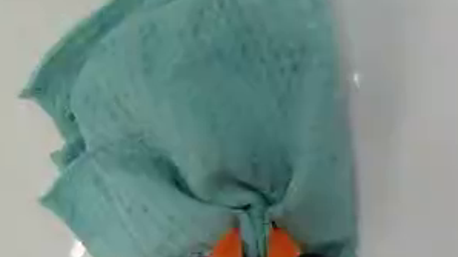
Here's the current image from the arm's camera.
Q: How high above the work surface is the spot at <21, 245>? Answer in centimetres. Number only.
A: 0.0
